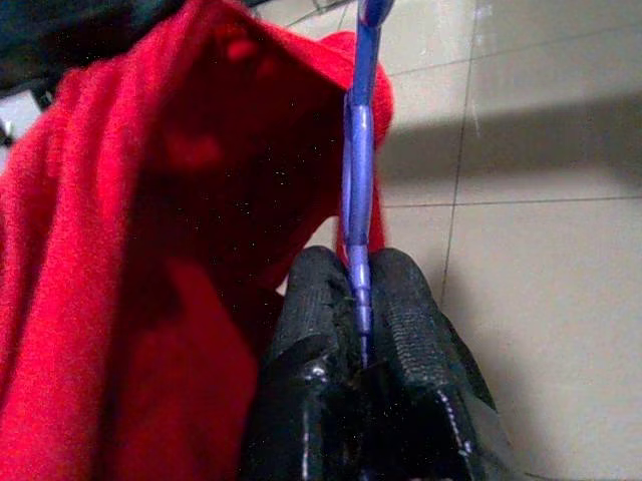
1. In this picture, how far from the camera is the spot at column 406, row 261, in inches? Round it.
about 3 inches
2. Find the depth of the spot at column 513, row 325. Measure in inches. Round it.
about 33 inches
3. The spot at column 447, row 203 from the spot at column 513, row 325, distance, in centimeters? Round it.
about 33 centimeters
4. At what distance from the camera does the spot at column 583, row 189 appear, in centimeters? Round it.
about 90 centimeters
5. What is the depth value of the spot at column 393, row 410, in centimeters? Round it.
about 6 centimeters
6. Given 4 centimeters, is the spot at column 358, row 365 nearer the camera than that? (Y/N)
N
